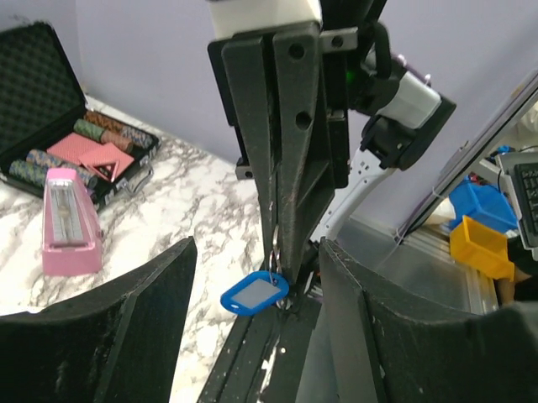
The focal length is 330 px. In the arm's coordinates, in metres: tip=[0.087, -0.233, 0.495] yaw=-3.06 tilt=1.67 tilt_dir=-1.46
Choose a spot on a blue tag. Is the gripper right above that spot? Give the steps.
Blue tag: at (255, 293)
Spot straight below the gripper: (239, 286)
Error right in the picture: about 0.008 m
Error up in the picture: about -0.004 m
Picture right, in the arm's axes = (cos(yaw), sin(yaw)) = (cos(-3.06), sin(-3.06)) = (-0.997, -0.082)
Picture up, in the arm's axes = (-sin(yaw), cos(yaw)) = (0.082, -0.997)
Move = error right * picture right + error up * picture up = 0.008 * (-0.997, -0.082) + (-0.004) * (0.082, -0.997) = (-0.008, 0.003) m
Goal = tip + move = (0.087, -0.233) + (-0.008, 0.003) = (0.079, -0.230) m
Length of the move = sqrt((-0.008)^2 + 0.003^2) = 0.009 m
Lined up (within 0.02 m)? 0.009 < 0.02, so yes
